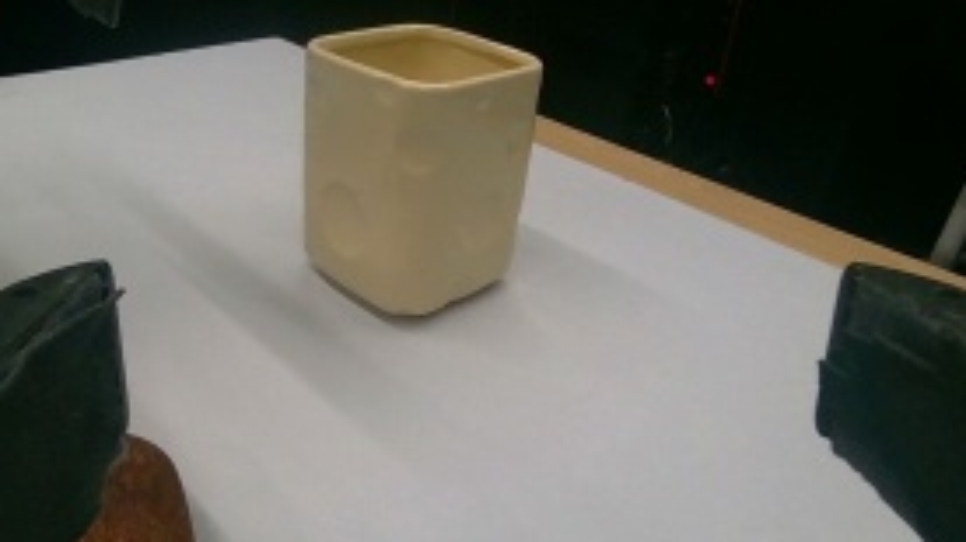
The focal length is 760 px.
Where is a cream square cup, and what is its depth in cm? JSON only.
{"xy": [425, 92], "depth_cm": 28.1}
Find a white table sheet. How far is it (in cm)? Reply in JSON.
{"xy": [523, 477], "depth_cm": 26.2}
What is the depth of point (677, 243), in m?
0.426
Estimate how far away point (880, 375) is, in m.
0.081
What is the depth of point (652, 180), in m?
0.539
